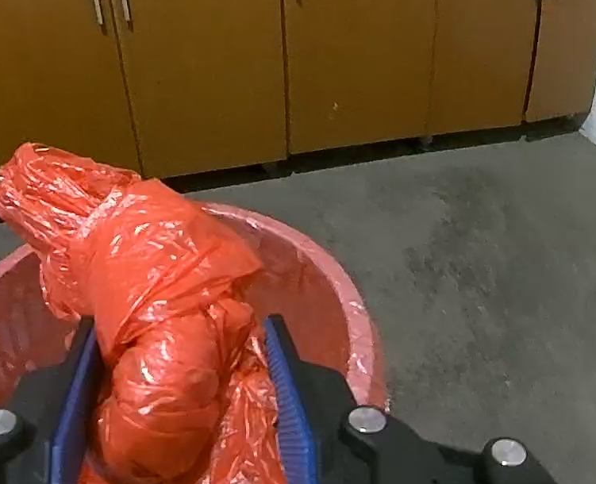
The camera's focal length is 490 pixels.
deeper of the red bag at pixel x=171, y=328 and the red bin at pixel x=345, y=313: The red bin
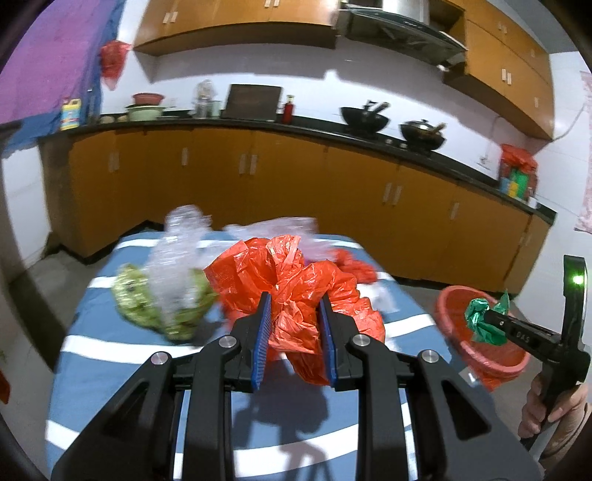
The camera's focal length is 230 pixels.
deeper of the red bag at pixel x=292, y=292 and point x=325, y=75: Point x=325, y=75
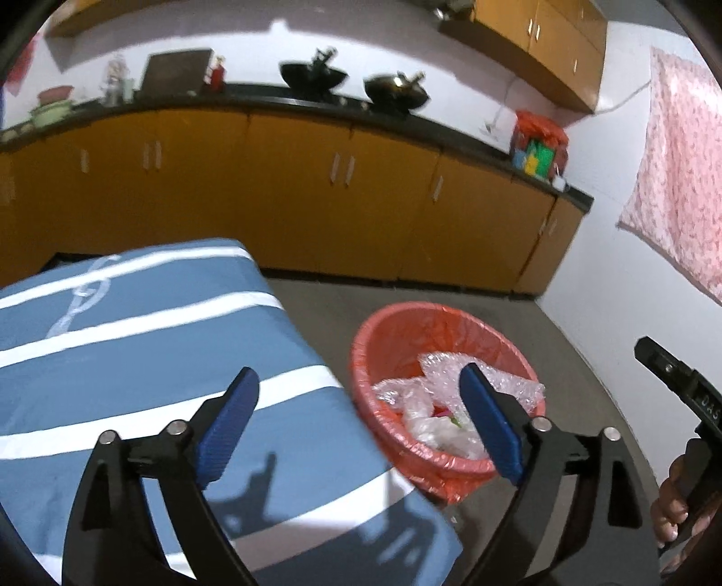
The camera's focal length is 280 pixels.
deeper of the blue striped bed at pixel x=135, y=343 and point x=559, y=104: Point x=559, y=104
